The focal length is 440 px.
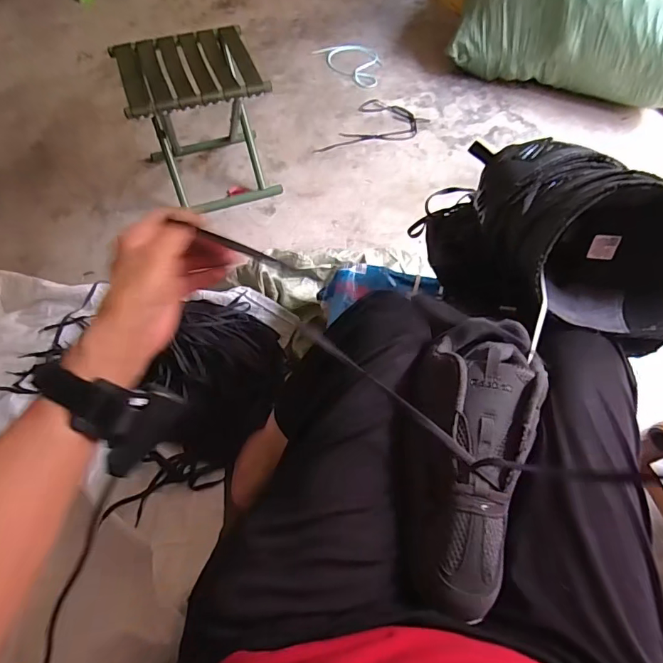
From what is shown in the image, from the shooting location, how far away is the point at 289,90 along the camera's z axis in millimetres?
1437

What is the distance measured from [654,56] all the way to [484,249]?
1163 mm

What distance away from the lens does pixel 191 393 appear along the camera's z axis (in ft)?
2.52

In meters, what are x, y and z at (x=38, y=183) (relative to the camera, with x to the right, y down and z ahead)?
(-0.825, -0.418, 1.240)

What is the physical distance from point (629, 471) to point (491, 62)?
146.4 cm

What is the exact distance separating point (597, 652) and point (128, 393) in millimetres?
383

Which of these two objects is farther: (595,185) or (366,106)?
(366,106)

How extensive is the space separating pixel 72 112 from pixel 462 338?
1.57m

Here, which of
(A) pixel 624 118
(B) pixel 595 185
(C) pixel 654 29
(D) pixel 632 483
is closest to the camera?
(D) pixel 632 483

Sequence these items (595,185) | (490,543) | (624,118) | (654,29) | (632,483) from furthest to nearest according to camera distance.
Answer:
1. (624,118)
2. (654,29)
3. (595,185)
4. (632,483)
5. (490,543)

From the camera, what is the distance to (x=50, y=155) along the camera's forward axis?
1318 millimetres

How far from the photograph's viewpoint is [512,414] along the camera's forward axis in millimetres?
367

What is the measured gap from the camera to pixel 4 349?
3.155ft

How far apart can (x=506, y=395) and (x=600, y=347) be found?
0.425ft

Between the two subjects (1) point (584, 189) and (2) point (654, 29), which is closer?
(1) point (584, 189)

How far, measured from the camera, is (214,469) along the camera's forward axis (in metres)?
0.78

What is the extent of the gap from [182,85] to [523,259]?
85.3cm

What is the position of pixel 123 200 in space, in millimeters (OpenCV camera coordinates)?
(-563, -353, 1190)

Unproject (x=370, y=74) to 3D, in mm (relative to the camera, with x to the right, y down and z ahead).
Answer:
(135, -876, 1500)

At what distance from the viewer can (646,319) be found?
0.44 m

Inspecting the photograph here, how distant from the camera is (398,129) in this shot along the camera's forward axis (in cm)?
135.3

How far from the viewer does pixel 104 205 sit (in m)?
1.19

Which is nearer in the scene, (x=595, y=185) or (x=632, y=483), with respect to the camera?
(x=632, y=483)
